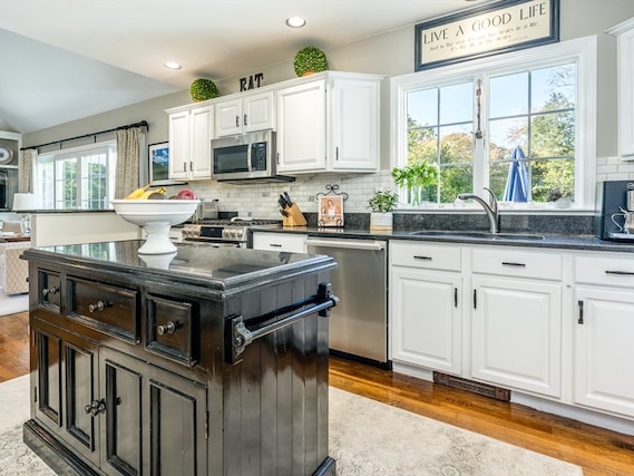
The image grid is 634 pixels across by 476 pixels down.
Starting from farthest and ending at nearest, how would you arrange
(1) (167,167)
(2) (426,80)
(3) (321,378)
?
(1) (167,167), (2) (426,80), (3) (321,378)

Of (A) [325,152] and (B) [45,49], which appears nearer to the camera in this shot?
(A) [325,152]

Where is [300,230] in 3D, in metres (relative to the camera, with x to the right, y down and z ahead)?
(-0.13, -0.06, 3.14)

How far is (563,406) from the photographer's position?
84.6 inches

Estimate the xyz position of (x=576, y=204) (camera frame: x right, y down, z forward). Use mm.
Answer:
(1706, -220, 2617)

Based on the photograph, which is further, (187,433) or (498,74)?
(498,74)

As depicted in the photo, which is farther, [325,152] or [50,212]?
[50,212]

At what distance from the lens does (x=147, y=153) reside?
5.41 m

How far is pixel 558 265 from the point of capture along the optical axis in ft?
6.77

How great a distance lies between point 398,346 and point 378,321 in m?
0.21

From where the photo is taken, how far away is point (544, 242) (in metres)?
2.09

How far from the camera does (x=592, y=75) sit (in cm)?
252

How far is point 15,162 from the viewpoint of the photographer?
8.20 metres

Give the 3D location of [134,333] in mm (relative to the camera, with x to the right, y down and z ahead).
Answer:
(-582, 305, 1252)

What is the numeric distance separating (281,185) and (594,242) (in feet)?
9.17

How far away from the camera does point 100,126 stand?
244 inches

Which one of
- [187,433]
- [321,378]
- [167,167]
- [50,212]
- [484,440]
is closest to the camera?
[187,433]

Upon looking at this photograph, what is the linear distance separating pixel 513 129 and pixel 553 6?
81cm

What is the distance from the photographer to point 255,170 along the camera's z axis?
149 inches

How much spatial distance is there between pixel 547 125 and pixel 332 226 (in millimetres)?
1783

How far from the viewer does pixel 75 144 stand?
6.72m

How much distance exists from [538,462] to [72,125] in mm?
7850

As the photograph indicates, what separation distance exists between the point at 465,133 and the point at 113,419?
295 centimetres
